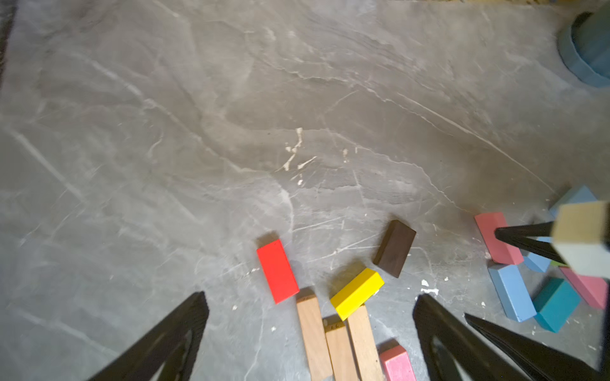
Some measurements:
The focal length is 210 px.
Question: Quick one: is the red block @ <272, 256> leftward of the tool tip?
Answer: Yes.

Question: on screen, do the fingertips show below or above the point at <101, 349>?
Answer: Above.

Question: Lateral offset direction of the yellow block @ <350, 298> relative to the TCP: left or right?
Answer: Right.

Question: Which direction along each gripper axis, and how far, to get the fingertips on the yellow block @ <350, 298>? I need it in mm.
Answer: 48 mm right; 123 mm down; 94 mm forward.

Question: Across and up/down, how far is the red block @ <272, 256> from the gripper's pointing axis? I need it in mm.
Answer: 40 mm left; 92 mm down.

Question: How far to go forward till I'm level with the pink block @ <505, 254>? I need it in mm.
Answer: About 139 mm.

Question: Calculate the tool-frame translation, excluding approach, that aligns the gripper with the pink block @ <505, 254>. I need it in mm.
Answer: 250 mm right; 108 mm down.

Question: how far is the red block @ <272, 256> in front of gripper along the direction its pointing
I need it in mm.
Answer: About 122 mm.

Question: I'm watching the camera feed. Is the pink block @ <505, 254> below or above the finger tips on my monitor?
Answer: Above.

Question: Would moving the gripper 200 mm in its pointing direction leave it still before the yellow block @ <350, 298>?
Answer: No.

